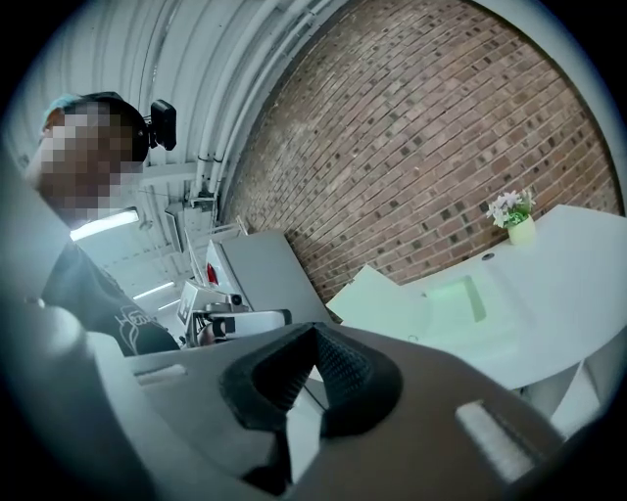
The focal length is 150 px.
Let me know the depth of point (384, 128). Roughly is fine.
Estimated at 58 centimetres.
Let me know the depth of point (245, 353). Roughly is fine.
Estimated at 6 centimetres.
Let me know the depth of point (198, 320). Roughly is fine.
Estimated at 16 centimetres.
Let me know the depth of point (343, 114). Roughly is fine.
Estimated at 67 centimetres.
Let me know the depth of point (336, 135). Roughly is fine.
Estimated at 75 centimetres.
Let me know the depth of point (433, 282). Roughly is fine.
Estimated at 55 centimetres.
